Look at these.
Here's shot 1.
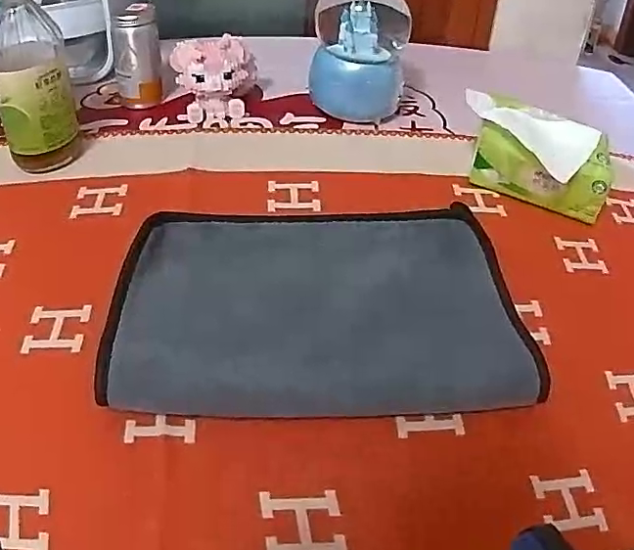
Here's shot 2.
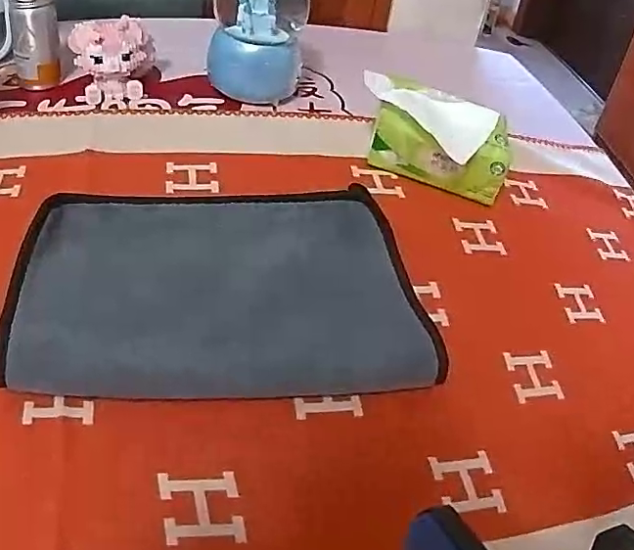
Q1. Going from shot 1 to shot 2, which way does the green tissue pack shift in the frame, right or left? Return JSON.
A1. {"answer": "left"}

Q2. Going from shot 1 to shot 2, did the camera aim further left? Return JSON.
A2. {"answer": "no"}

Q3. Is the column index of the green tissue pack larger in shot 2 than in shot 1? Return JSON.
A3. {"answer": "no"}

